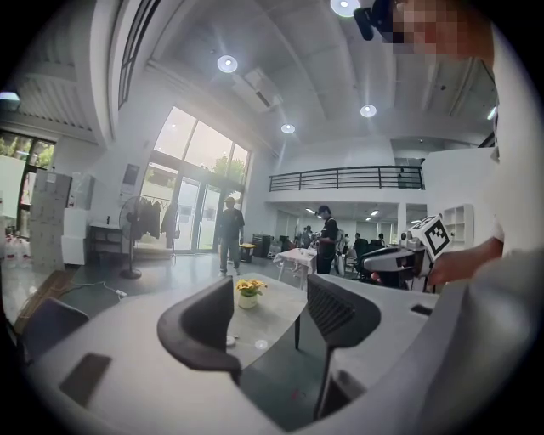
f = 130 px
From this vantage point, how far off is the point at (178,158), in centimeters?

309.4 cm

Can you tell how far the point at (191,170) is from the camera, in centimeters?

348.8 cm

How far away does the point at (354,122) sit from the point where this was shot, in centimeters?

360.0 cm

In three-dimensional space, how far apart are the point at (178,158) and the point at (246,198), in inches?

112.5 in

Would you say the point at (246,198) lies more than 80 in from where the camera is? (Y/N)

Y

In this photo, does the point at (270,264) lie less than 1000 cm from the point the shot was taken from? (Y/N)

Y

